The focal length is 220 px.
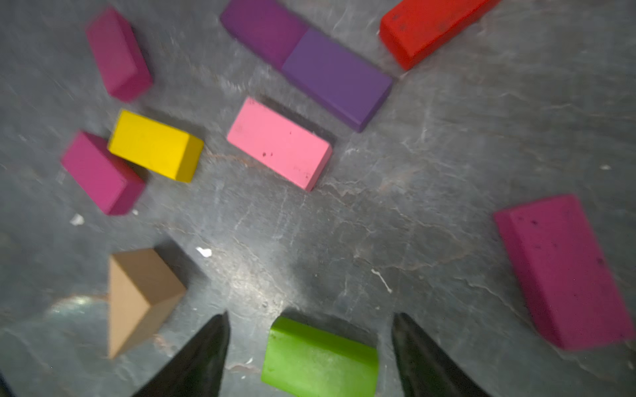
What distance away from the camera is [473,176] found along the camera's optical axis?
0.405 ft

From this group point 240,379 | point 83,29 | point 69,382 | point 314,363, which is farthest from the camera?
point 83,29

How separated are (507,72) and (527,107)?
21 mm

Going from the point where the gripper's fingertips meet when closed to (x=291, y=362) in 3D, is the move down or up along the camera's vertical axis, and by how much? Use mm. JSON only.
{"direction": "down", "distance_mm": 33}

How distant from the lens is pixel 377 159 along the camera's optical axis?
135 mm

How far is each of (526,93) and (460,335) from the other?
0.419ft

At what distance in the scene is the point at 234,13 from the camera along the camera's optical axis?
146 millimetres

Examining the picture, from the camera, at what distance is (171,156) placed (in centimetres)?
14.7

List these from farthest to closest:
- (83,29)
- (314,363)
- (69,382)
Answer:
(83,29)
(69,382)
(314,363)

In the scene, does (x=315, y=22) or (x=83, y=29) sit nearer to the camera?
(x=315, y=22)

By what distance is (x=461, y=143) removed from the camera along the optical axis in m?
0.126

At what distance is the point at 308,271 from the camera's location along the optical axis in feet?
0.451

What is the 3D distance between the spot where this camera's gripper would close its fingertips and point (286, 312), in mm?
49

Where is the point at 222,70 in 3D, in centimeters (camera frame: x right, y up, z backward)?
(-6.4, 8.6, -16.1)

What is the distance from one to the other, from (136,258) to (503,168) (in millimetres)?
224

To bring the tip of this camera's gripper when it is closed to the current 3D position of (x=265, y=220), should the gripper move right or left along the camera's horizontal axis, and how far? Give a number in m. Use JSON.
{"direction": "left", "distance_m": 0.031}

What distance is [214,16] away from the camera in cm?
16.6

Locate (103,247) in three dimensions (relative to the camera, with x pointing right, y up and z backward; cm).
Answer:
(-15.9, -3.6, -17.0)

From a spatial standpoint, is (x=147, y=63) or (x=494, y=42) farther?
(x=147, y=63)

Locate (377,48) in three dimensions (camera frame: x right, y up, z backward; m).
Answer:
(0.041, 0.088, -0.140)

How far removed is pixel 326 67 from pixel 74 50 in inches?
8.99

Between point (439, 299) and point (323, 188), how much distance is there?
0.087 metres

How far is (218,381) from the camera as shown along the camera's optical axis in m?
0.084

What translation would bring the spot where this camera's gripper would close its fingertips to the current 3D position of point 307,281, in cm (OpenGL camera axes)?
(-0.3, 0.3, -4.2)

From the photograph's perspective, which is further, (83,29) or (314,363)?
(83,29)

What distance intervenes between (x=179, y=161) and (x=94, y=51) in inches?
4.54

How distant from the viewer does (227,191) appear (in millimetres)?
153
